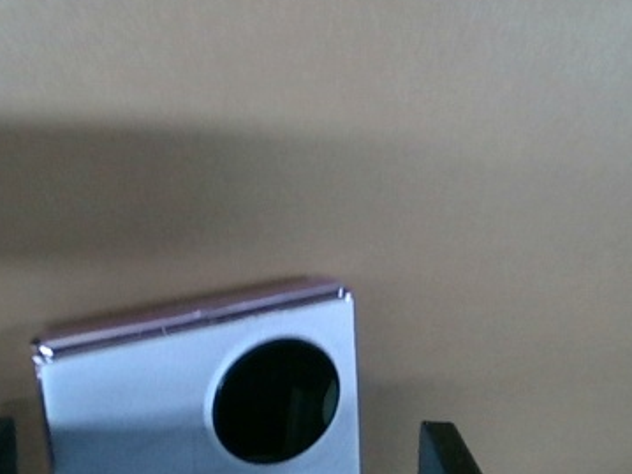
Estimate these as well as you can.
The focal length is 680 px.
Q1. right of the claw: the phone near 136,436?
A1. No.

